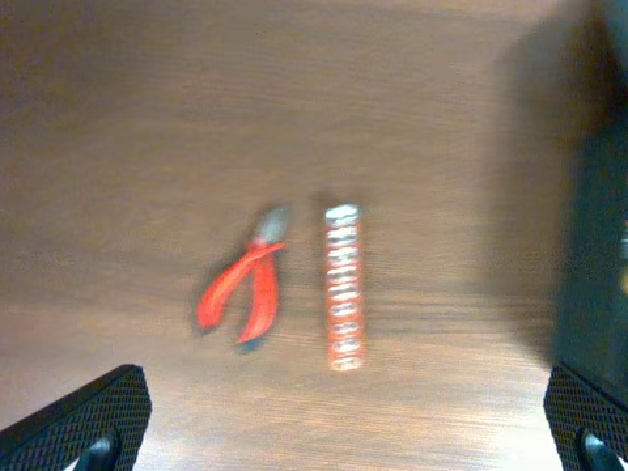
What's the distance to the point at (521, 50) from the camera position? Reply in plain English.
About 34.2 centimetres.

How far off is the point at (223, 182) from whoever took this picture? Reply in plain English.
Estimated at 34.5 centimetres.

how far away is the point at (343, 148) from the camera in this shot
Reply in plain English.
34.2 centimetres.

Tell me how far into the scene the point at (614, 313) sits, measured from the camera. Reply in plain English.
I'd estimate 24.6 centimetres.

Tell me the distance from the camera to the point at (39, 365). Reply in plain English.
About 33.6 centimetres.

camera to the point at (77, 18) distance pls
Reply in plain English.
The point at (77, 18) sits about 37.2 centimetres away.

